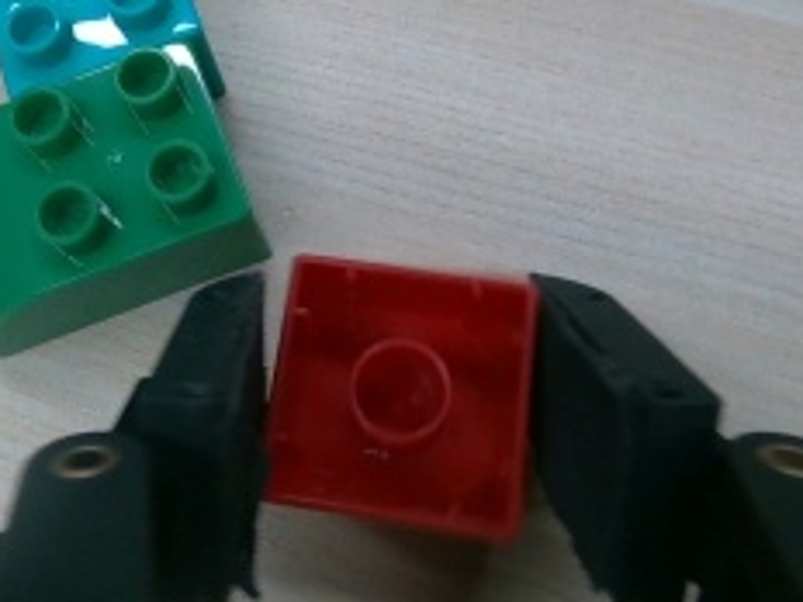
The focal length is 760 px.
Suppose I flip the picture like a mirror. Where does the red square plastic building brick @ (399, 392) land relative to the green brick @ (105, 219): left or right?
Left
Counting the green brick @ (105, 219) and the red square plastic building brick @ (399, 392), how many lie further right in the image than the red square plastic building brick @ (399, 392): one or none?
None
